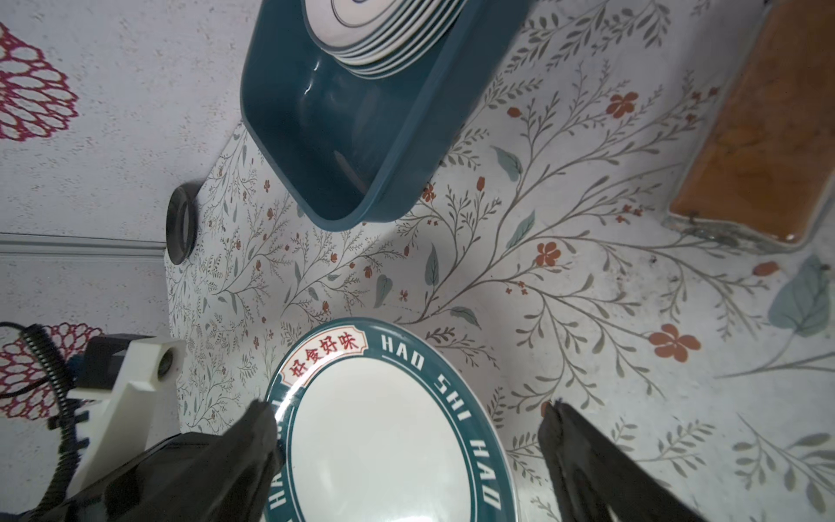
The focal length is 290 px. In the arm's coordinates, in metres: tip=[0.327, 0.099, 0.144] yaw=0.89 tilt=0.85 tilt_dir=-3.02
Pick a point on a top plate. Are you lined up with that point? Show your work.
Top plate: pixel (389, 444)
Going straight down, the gripper lands at: (533, 346)
Error right in the image ≈ -0.072 m
Error up in the image ≈ -0.056 m
Image right, in the arm's axes = (cos(yaw), sin(yaw)) = (cos(0.89), sin(0.89)) = (0.629, 0.777)
Image up, in the arm's axes = (-sin(yaw), cos(yaw)) = (-0.777, 0.629)
Move = error right * image right + error up * image up = -0.072 * (0.629, 0.777) + (-0.056) * (-0.777, 0.629) = (-0.002, -0.091) m
Goal = tip + move = (0.327, 0.099) + (-0.002, -0.091) = (0.325, 0.008) m
Distance to move = sqrt((-0.002)^2 + (-0.091)^2) = 0.091 m
Lined up (within 0.02 m)? 0.091 >= 0.02, so no
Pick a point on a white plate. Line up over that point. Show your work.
White plate: pixel (337, 33)
Going straight down, the gripper lands at: (533, 346)
Error right in the image ≈ -0.127 m
Error up in the image ≈ 0.232 m
Image right, in the arm's axes = (cos(yaw), sin(yaw)) = (cos(0.89), sin(0.89)) = (0.629, 0.777)
Image up, in the arm's axes = (-sin(yaw), cos(yaw)) = (-0.777, 0.629)
Move = error right * image right + error up * image up = -0.127 * (0.629, 0.777) + 0.232 * (-0.777, 0.629) = (-0.260, 0.047) m
Goal = tip + move = (0.327, 0.099) + (-0.260, 0.047) = (0.067, 0.146) m
Distance to move = sqrt((-0.260)^2 + 0.047^2) = 0.264 m
Lined up before the move (within 0.02 m)? 0.264 >= 0.02, so no
